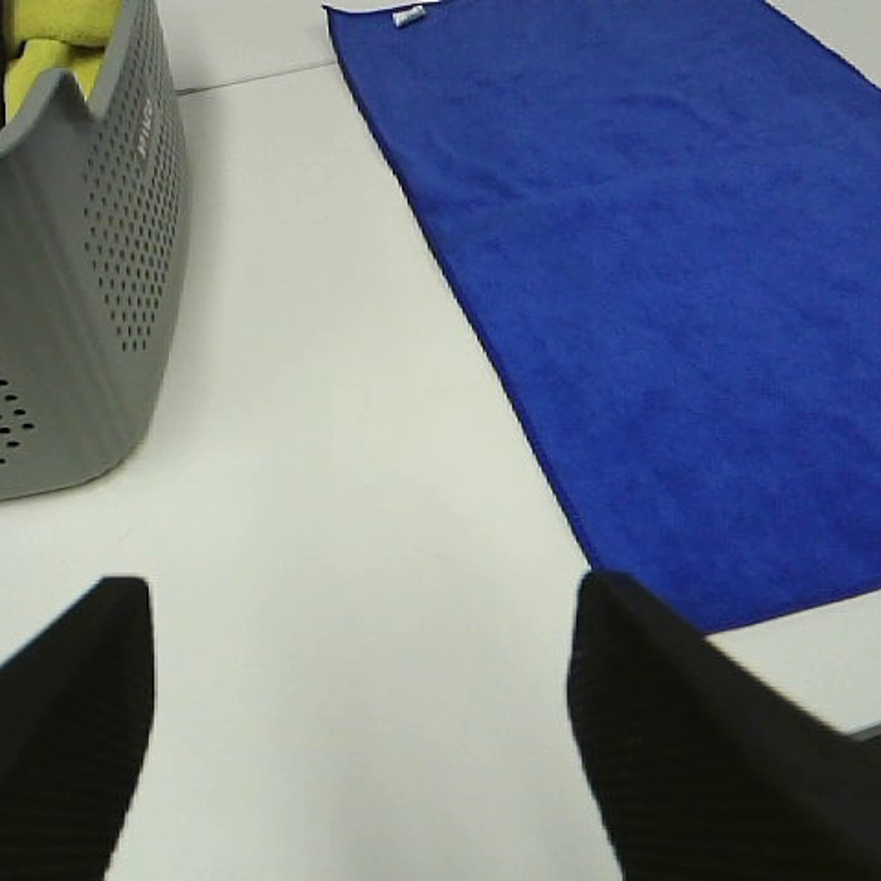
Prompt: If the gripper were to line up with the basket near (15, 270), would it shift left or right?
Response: left

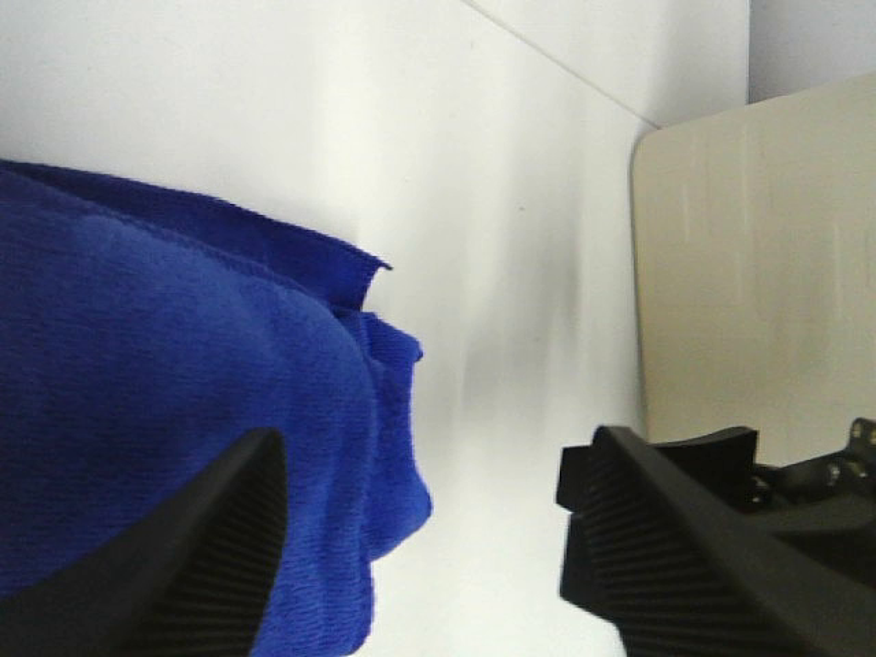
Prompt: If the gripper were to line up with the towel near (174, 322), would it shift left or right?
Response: left

